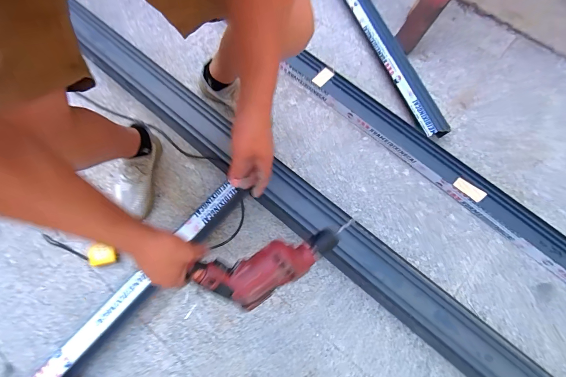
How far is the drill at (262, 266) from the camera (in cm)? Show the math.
Edge pixels: (191, 269), (354, 222)
Real span ≈ 30.6 cm
Span in pixels = √((354 − 191)² + (269 − 222)²) = 170 px
Focal length ≈ 290 px
Depth = focal length × real span / span in pixels = 290 × 30.6 / 170 = 52.2 cm
